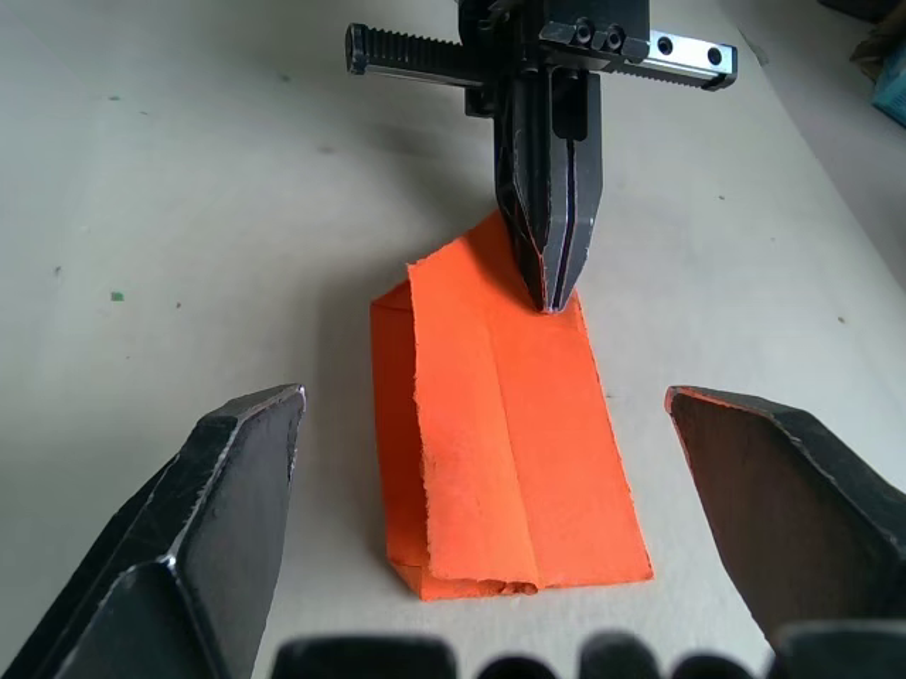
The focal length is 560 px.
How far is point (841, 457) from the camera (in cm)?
6.8
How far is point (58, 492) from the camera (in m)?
0.112
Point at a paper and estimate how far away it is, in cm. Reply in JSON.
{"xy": [507, 498], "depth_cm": 13.7}
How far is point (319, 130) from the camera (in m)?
0.193
